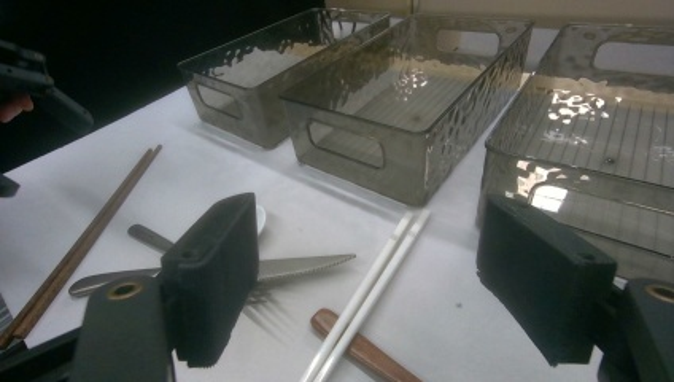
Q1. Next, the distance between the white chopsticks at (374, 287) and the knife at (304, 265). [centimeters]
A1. 5.3 cm

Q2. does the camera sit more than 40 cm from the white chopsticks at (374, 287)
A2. no

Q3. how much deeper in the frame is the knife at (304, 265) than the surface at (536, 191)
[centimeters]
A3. 3.3 cm

